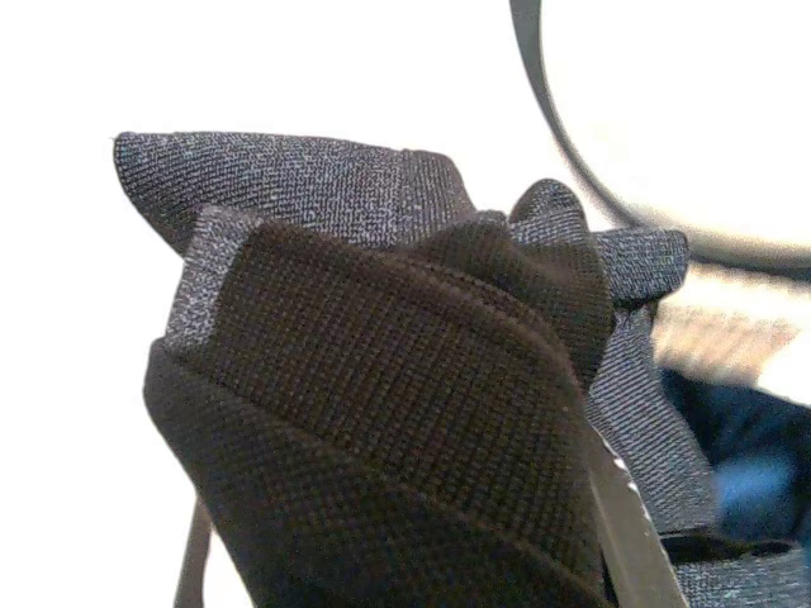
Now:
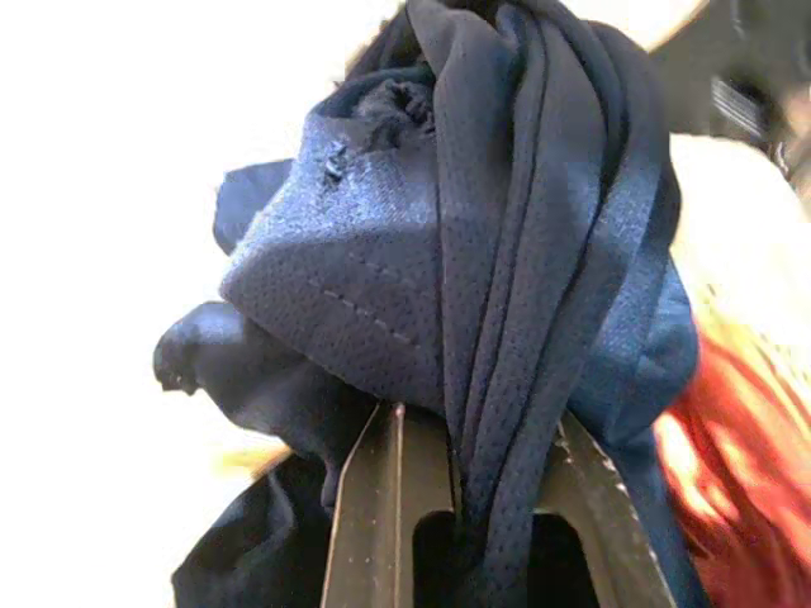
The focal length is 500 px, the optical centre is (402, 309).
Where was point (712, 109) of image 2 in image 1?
out of view
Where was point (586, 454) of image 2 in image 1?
on the gripper
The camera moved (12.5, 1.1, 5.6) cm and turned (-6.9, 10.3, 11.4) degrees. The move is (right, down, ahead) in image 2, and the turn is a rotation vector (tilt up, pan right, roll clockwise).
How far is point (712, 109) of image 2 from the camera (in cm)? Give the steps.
Match in image 1: out of view, so can't triangulate
Depth by eye: about 21.8 cm
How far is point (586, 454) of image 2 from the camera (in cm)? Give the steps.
Match in image 1: it moves with the camera, so can't triangulate
Depth by eye: about 7.8 cm
